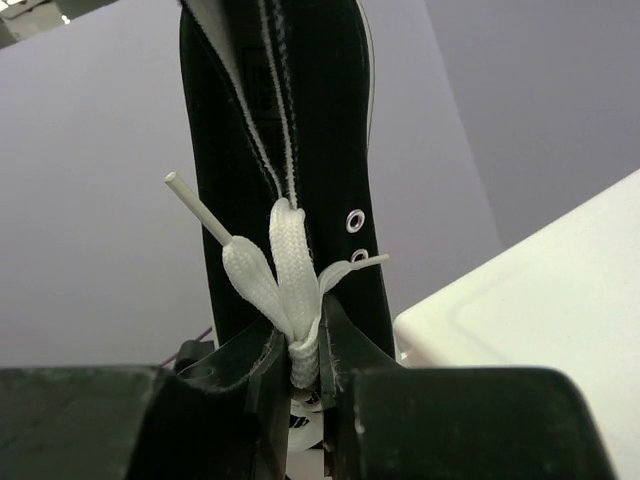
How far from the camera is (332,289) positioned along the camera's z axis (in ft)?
0.45

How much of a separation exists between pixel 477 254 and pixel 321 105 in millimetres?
818

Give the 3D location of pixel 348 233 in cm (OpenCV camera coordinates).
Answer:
(0.9, -0.3, 13.1)

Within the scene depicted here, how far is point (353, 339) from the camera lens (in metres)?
0.09

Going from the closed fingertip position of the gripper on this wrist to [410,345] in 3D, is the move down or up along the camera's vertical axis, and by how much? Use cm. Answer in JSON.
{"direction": "down", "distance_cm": 6.6}

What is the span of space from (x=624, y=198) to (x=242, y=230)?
0.41 m

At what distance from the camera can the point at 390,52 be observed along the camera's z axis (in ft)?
2.30

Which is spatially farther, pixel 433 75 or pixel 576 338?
pixel 433 75

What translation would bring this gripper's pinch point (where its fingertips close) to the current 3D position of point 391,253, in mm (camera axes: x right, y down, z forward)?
(145, 2, 650)

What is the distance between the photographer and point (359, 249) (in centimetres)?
13.4

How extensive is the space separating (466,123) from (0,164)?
31.19 inches

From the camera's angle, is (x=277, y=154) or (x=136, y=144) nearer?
(x=277, y=154)

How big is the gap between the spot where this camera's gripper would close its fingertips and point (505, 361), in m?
0.18

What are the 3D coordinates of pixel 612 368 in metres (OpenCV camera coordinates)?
(0.170, 0.074, 0.229)

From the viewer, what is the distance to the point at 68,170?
0.60 meters

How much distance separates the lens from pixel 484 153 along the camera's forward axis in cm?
77.1

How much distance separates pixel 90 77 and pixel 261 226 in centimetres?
60.6

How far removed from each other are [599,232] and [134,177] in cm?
62.0

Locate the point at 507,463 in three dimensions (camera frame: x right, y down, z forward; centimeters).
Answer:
(1.3, 1.6, 2.8)

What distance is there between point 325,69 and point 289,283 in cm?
6.1

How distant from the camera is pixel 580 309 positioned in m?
0.28

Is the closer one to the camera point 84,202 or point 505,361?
point 505,361

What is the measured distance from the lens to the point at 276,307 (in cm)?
11.0

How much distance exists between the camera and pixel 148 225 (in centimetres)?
65.0

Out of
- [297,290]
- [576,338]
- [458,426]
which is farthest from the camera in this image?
[576,338]

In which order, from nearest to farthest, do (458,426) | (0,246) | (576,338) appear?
(458,426)
(576,338)
(0,246)

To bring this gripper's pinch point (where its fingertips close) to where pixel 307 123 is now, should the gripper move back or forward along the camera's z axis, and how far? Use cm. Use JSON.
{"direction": "back", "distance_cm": 3.5}
